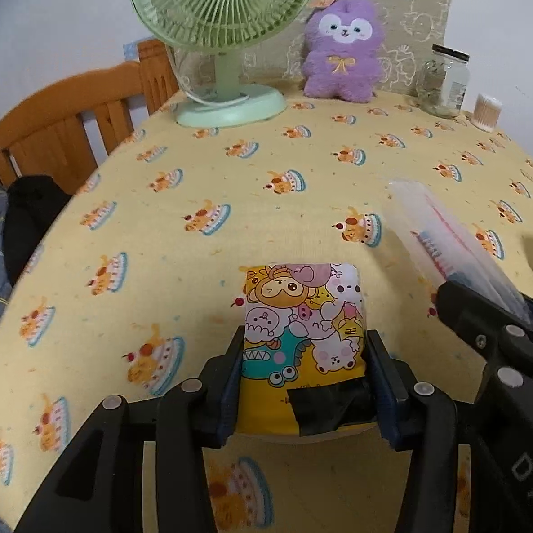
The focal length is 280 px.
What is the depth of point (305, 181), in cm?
23.9
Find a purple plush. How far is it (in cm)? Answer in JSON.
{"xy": [346, 34], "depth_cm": 33.7}
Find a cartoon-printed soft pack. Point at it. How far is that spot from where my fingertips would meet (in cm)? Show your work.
Where the fingertips would meet: at (305, 335), depth ≈ 13.1 cm
Cartoon-printed soft pack: at (303, 313), depth ≈ 10.8 cm
Forward = object depth - fingertip depth = 10.8 - 13.1 = -2.3 cm
Right of the fingertips ≈ -0.1 cm
Down from the fingertips ≈ -1.5 cm
Distance = √(forward² + right² + down²) = √((-2.3)² + (-0.1)² + (-1.5)²) = 2.7 cm
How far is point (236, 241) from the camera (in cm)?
18.7
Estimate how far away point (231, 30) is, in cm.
21.1
